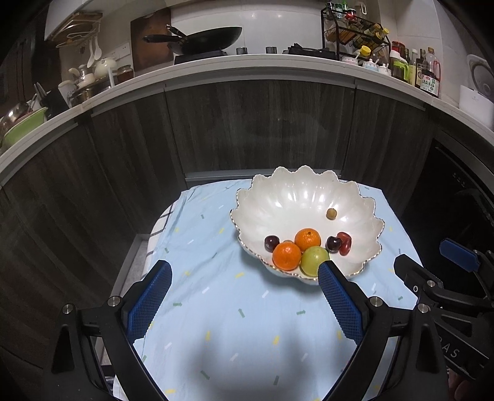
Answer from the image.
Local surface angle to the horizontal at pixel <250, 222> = 51 degrees
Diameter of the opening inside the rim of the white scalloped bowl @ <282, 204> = 0.27 m
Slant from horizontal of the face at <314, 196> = 43 degrees
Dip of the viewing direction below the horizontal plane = 39 degrees
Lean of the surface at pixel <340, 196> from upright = 38 degrees
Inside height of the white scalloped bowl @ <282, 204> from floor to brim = 0.06 m
